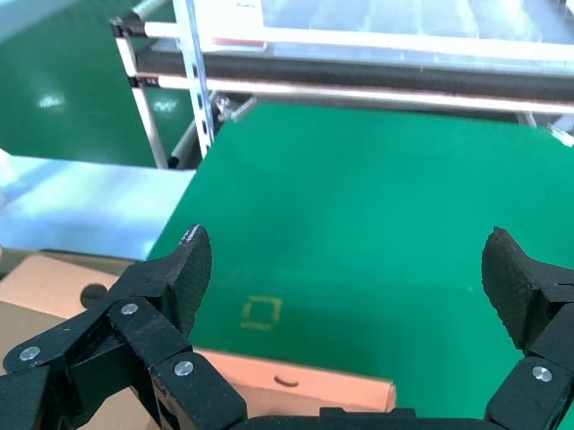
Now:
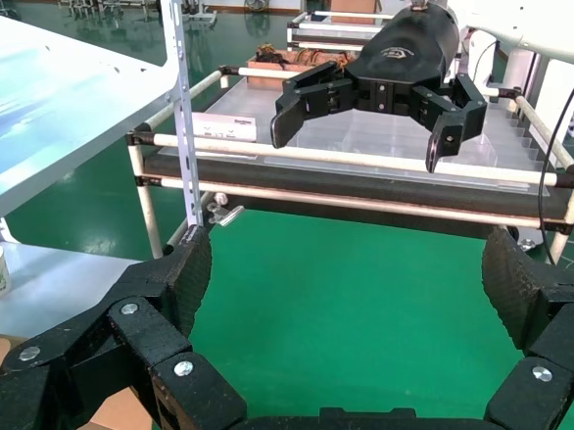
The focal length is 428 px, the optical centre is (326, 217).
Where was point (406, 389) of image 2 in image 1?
[464, 286]
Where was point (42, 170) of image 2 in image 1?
[1, 13]
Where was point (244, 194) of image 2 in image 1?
[254, 90]
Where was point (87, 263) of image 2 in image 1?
[87, 173]
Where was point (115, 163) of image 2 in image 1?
[104, 79]
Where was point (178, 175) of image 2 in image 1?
[178, 73]
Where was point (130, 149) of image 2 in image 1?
[119, 43]
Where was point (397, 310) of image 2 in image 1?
[444, 202]
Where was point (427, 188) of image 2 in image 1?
[461, 76]
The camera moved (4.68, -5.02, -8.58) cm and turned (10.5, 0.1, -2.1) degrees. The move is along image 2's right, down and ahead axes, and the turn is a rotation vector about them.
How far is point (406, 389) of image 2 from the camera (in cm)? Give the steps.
Match in image 1: (464, 286)
Lens distortion: small
Without the rotation = (464, 286) rotated by (-10.5, -0.1, 2.1) degrees = (466, 375)
Disparity in x = 466 - 406 = 60 px
Pixels from centre = 466 - 326 = 140 px
Depth = (focal length * move right - pixels from centre * move ahead) / disparity = (428 * 4.68 - 140 * (-8.58)) / 60 = (2003.04 - (-1201.2)) / 60 = 3204.24 / 60 = 53.4 cm
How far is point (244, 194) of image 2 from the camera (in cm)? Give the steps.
Match in image 1: (254, 90)
Lens distortion: small
Without the rotation = (254, 90) rotated by (-10.5, -0.1, 2.1) degrees = (259, 169)
Disparity in y = 169 - 194 = -25 px
Pixels from centre = 169 - 217 = -48 px
Depth = (focal length * move down - pixels from centre * move ahead) / disparity = (428 * (-5.02) - (-48) * (-8.58)) / (-25) = (-2148.56 - 411.84) / (-25) = -2560.4 / (-25) = 102.4 cm
